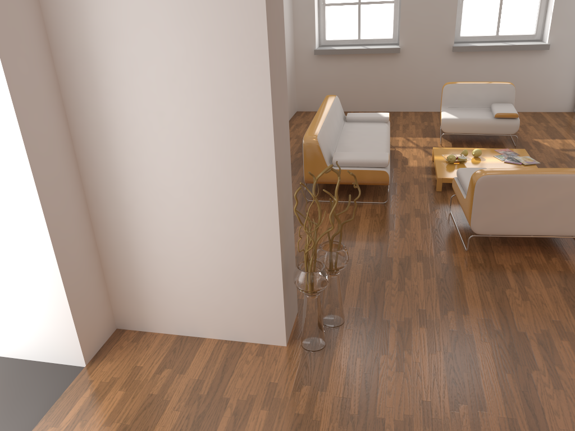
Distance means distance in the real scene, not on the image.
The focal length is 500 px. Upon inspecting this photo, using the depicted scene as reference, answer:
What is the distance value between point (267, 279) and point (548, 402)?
156cm

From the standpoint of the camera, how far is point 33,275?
2.68m

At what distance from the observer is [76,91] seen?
8.38ft

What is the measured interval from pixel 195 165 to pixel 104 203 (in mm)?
625

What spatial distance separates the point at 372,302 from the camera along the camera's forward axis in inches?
131

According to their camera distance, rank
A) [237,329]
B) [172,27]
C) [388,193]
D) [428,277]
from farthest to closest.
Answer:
[388,193], [428,277], [237,329], [172,27]

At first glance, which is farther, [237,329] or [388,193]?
[388,193]

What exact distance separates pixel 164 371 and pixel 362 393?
1.12 metres

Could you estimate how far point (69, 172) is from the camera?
267 centimetres

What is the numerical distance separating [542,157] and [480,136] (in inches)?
41.2

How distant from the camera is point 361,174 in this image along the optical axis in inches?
185

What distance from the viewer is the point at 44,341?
9.47 feet

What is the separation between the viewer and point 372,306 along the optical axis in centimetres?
329

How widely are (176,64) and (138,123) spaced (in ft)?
1.25

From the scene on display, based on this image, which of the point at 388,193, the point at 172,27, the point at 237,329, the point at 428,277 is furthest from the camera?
the point at 388,193

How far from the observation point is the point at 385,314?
10.5 ft

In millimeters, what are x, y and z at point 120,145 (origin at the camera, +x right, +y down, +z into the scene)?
(-883, -372, 2632)

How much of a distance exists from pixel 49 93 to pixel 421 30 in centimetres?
635

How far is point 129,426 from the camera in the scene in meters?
2.48

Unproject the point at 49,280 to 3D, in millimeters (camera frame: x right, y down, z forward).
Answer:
(-1275, 348, 2671)

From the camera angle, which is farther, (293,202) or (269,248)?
(293,202)

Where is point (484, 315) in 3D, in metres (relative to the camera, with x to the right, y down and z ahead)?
(1.25, 0.63, 3.15)

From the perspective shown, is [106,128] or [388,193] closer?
[106,128]
